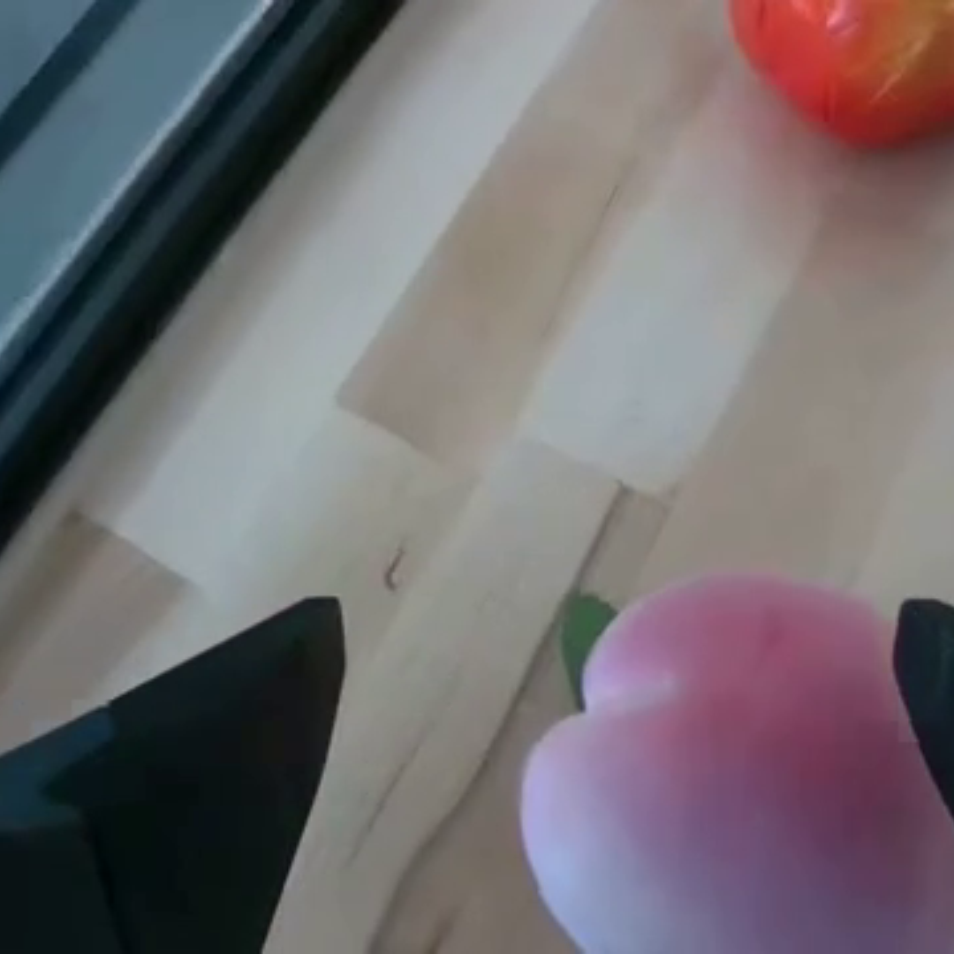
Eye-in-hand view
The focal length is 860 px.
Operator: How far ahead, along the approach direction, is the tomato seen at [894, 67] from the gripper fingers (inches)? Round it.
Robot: 5 in
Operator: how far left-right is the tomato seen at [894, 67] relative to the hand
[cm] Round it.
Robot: right: 7 cm
